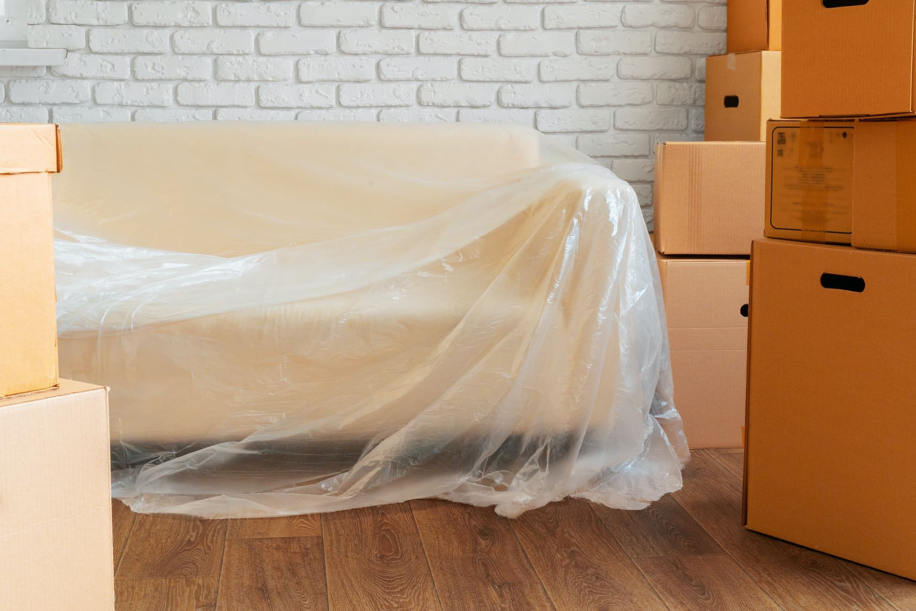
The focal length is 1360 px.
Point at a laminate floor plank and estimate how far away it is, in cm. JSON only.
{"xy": [476, 558], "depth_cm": 253.7}
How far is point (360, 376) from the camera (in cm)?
277.9
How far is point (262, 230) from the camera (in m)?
3.196
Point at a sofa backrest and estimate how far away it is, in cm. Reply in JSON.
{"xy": [274, 180], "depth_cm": 324.6}
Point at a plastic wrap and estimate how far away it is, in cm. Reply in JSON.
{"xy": [361, 316], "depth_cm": 278.2}
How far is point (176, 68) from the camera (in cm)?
344.0
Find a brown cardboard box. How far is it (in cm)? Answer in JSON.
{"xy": [708, 345], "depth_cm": 308.7}
